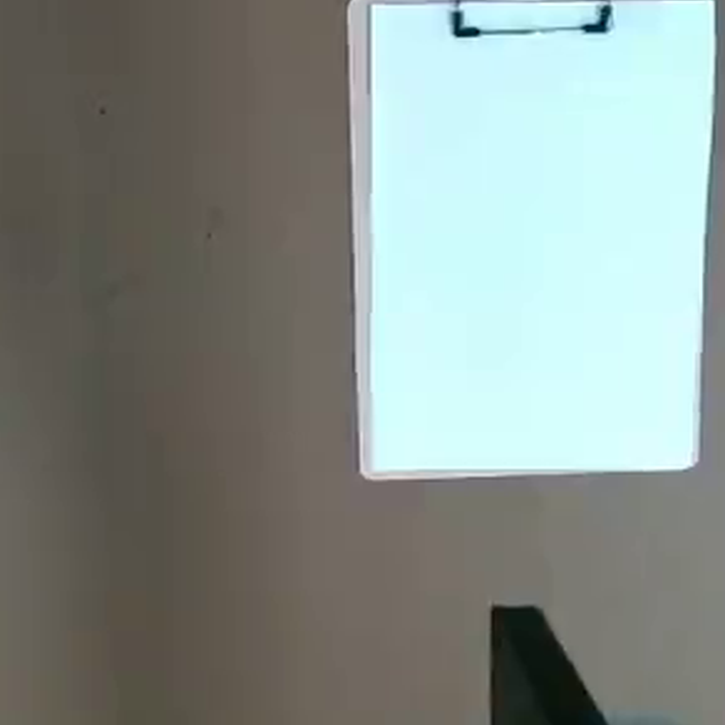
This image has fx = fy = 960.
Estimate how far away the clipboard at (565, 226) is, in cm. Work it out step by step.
Real size ≈ 22.2 cm
Edges: (352, 231), (705, 223)
Apparent size = √((705 - 352)² + (231 - 223)²) = 353 px
Depth = focal length × real size / apparent size = 960 × 22.2 / 353 = 60.4 cm
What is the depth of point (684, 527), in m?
0.633
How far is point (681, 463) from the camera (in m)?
0.627
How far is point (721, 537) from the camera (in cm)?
63.4
